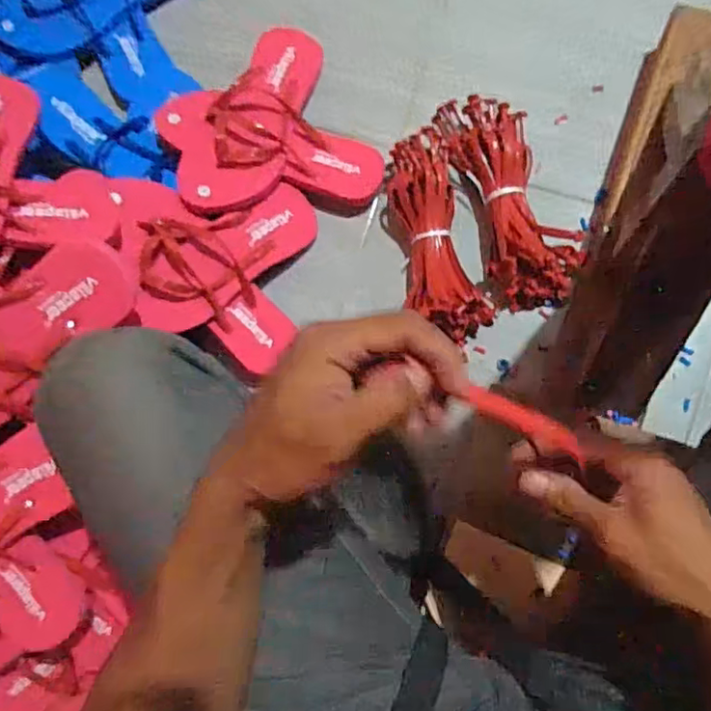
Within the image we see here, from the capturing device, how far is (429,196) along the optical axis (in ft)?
2.096

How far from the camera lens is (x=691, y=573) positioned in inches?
10.47

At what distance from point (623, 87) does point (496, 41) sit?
0.487 feet

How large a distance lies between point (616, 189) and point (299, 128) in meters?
0.336

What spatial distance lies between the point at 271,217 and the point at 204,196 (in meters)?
0.070

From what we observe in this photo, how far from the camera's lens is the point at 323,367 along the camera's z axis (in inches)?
9.69

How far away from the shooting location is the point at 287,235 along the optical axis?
68.5cm

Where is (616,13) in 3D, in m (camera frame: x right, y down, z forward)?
(0.280, -0.360, 0.655)

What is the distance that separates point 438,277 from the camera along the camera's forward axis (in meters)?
0.620

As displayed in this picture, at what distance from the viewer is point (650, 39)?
64.6 cm

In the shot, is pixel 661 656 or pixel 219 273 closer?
pixel 661 656

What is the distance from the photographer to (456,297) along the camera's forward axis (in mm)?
610

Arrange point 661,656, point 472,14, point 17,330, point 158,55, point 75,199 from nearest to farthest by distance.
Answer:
point 661,656 < point 17,330 < point 75,199 < point 472,14 < point 158,55

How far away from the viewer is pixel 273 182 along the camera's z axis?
675mm

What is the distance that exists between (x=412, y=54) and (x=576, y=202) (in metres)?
0.248

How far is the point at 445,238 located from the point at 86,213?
0.342 meters

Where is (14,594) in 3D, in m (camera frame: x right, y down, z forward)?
(-0.305, 0.219, 0.562)

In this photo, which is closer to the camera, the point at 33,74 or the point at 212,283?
the point at 212,283

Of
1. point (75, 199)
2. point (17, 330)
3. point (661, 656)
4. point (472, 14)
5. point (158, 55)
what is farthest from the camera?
point (158, 55)

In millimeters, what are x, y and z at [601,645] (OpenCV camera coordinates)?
(163, 192, 367)

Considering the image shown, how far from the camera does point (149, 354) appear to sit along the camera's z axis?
0.353m

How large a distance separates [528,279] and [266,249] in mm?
278
